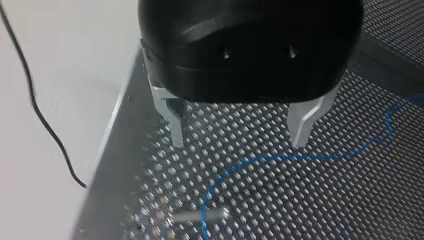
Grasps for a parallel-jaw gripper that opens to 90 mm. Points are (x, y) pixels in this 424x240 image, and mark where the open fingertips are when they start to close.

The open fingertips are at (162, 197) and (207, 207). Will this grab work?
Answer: No

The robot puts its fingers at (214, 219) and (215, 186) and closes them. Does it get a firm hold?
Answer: No

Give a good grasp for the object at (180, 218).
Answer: [[181, 231], [182, 204]]

